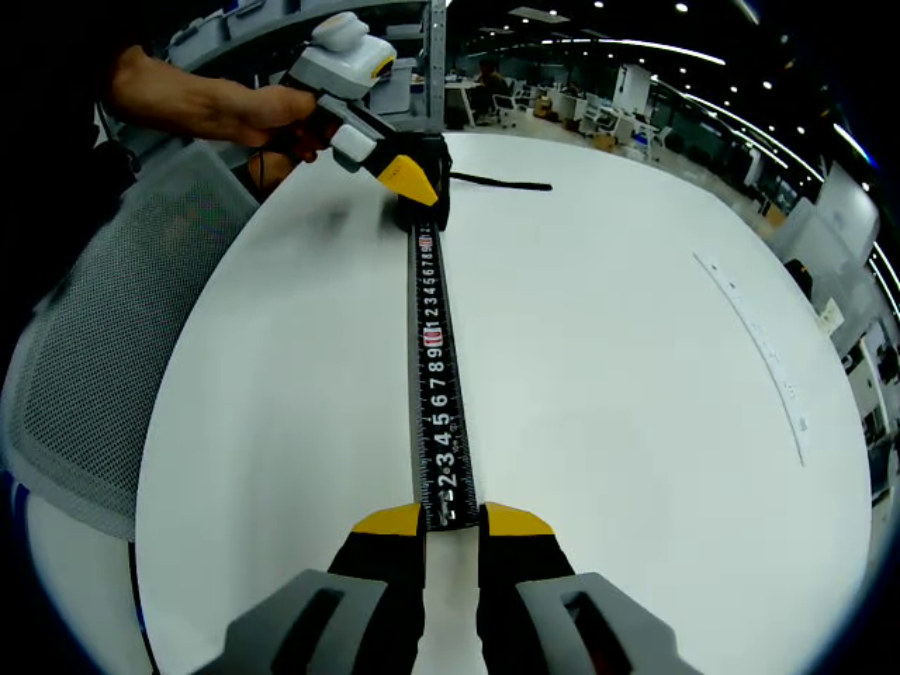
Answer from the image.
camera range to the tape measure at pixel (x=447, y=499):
11 cm
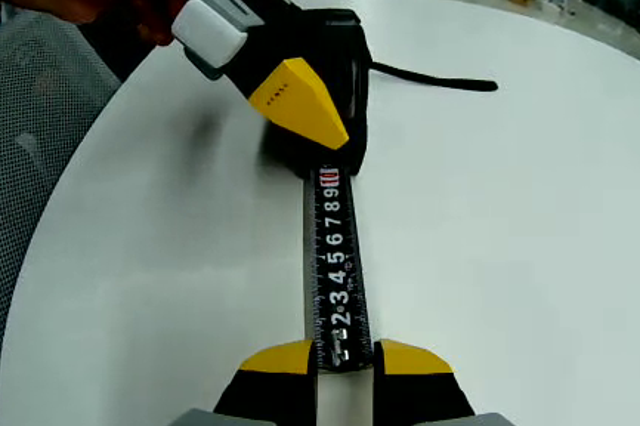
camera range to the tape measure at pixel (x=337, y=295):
13 cm
